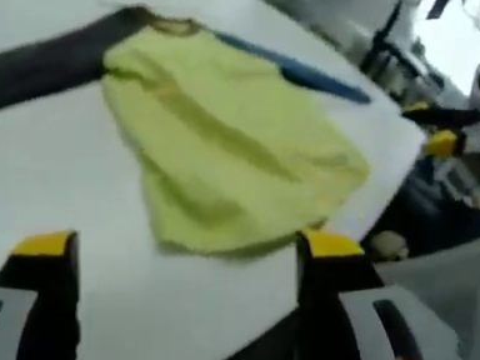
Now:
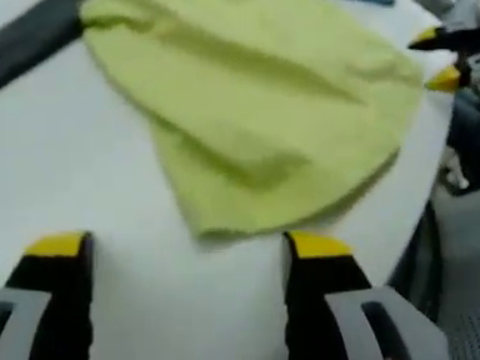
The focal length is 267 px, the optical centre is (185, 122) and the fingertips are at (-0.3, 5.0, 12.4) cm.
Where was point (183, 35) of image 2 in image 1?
[179, 101]
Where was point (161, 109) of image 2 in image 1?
[151, 154]
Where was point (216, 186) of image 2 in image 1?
[178, 214]
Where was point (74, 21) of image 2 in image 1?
[97, 65]
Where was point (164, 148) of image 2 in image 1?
[147, 181]
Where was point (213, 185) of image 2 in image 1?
[176, 213]
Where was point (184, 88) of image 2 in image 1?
[170, 143]
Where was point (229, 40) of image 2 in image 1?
[213, 114]
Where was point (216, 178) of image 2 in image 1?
[179, 209]
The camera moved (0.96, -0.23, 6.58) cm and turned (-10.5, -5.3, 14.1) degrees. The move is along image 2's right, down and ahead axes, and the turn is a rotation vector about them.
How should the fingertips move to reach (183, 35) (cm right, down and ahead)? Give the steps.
In image 1: (179, 101)
Lens distortion: too large to triangulate
Depth ≈ 21.3 cm
Right of the camera ≈ -0.2 cm
Down from the camera ≈ -7.2 cm
Offset = (right, down, depth) − fingertips = (-0.2, -7.2, 21.3) − (-0.3, 5.0, 12.4) = (0.1, -12.2, 8.9) cm
If I closed now, would that point be between the fingertips? no
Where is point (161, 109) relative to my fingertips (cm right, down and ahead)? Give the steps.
In image 1: (151, 154)
Lens distortion: too large to triangulate
Depth ≈ 16.6 cm
Right of the camera = (x − centre x) × depth ÷ focal length = (161 − 185) × 16.6 ÷ 267 = -1.5 cm
Down from the camera = (y − centre y) × depth ÷ focal length = (109 − 122) × 16.6 ÷ 267 = -0.8 cm
Offset = (right, down, depth) − fingertips = (-1.5, -0.8, 16.6) − (-0.3, 5.0, 12.4) = (-1.2, -5.8, 4.2) cm
If I closed now, would that point be between the fingertips? no
